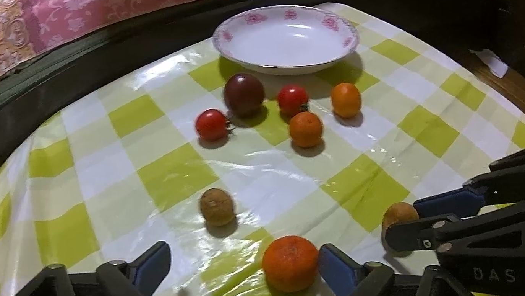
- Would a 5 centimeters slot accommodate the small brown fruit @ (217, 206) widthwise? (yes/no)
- yes
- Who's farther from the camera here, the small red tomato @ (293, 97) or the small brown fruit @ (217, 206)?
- the small red tomato
